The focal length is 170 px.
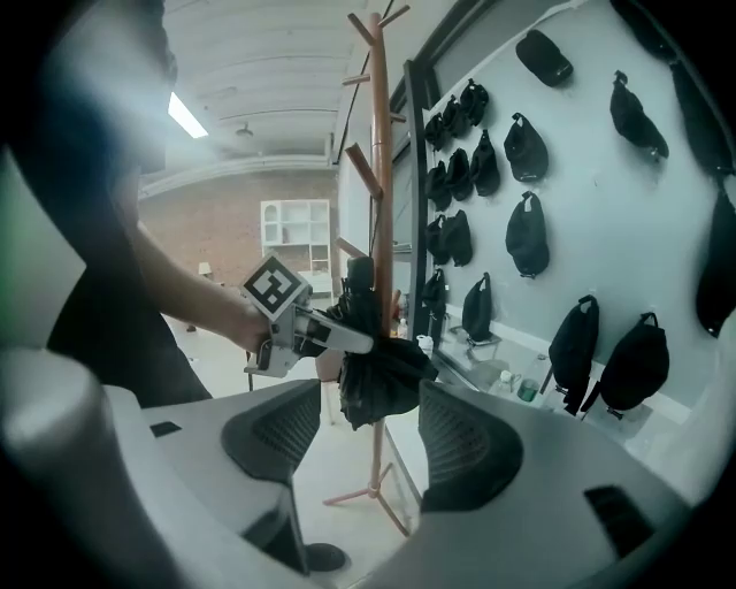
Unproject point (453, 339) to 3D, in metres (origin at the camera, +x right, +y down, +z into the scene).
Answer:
(0.535, 0.281, 1.020)

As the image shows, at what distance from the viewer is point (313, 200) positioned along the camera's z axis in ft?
7.834

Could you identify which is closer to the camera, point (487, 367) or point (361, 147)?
point (487, 367)

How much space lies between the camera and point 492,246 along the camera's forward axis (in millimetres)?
610

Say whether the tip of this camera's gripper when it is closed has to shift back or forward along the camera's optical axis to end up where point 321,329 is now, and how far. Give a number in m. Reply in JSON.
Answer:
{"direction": "forward", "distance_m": 0.112}

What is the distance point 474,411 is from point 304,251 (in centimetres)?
278.9

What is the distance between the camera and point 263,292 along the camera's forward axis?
18.7cm

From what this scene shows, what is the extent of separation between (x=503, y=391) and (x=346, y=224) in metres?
1.929

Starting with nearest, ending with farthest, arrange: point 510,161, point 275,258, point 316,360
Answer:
point 275,258, point 510,161, point 316,360

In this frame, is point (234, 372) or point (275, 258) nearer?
point (275, 258)

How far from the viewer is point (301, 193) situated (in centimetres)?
246.8

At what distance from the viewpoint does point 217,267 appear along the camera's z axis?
2.310 meters

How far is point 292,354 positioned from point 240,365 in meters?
1.909

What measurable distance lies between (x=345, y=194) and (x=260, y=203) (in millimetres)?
1553

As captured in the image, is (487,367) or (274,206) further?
(274,206)

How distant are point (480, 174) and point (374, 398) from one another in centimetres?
80.7

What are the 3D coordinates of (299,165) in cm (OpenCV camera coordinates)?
(-107.7, -202.7, 222.5)

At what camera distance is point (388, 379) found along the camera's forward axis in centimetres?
23.7

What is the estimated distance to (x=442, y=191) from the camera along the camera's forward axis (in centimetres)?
79.1

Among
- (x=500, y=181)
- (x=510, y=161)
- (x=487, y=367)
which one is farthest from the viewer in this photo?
(x=487, y=367)

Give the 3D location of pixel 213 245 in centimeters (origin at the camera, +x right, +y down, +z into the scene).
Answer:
(-253.8, -81.6, 222.2)

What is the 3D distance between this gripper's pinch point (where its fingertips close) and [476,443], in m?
0.076

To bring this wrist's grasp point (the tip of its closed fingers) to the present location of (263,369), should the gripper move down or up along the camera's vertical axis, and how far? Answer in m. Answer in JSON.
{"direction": "down", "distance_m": 0.048}

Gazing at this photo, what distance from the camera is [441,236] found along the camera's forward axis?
756mm

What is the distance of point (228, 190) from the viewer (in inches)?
83.26

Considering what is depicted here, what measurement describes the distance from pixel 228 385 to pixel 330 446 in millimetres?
1094

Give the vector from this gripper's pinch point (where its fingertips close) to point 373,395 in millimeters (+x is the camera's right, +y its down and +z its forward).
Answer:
(13, 90, 123)
